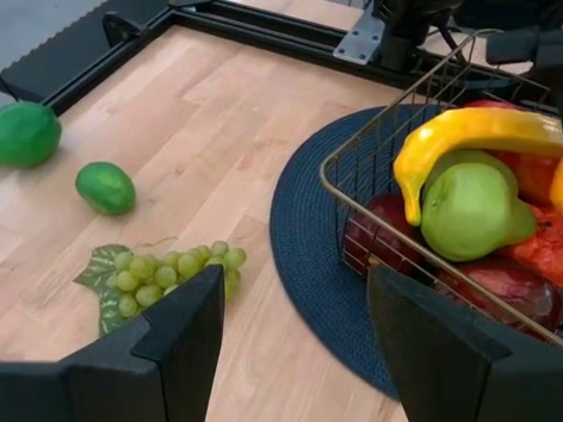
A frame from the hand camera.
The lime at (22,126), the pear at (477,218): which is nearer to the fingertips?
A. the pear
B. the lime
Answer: A
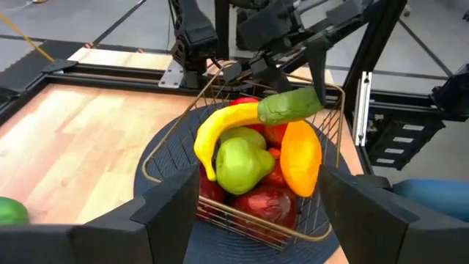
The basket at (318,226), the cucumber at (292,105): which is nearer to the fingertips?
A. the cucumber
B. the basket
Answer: A
